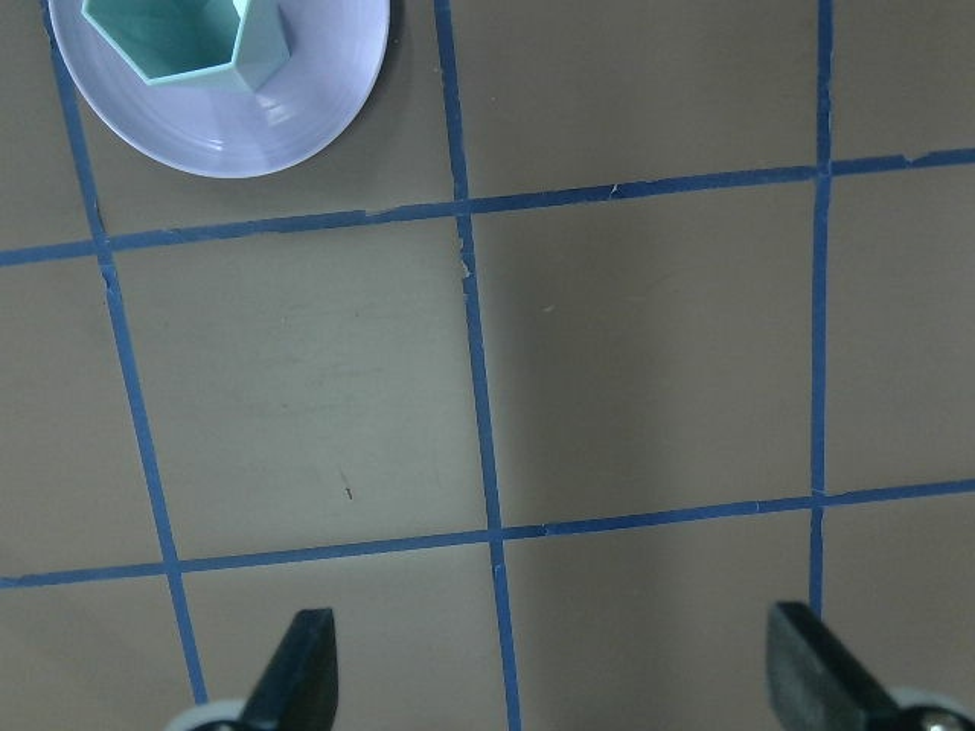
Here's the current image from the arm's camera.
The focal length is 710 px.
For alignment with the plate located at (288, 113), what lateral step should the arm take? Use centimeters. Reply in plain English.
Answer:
Laterally, the plate located at (288, 113) lies away from the gripper tips by 14.4 centimeters to the left.
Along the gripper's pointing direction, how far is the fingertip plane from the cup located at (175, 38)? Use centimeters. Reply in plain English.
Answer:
Moving straight along its axis, the tool tip reaches the level of the cup located at (175, 38) after 28.0 centimeters.
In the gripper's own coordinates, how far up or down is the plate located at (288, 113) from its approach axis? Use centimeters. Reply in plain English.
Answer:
The up/down offset of the plate located at (288, 113) from the tool axis, in the gripper frame, is 18.6 centimeters up.
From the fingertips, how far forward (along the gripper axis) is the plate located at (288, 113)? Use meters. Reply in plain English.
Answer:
Only counting the approach direction, the plate located at (288, 113) is forward of the fingertip plane by 0.311 meters.
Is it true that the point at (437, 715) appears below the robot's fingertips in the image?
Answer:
Yes.
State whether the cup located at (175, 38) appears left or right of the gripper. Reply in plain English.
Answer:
Relative to the end effector, the cup located at (175, 38) falls on the left.
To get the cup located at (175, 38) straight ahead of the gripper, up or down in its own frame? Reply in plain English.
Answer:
To aim directly at the cup located at (175, 38), the end effector must shift, in its own frame, up.
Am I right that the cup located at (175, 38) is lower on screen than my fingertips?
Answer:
No.
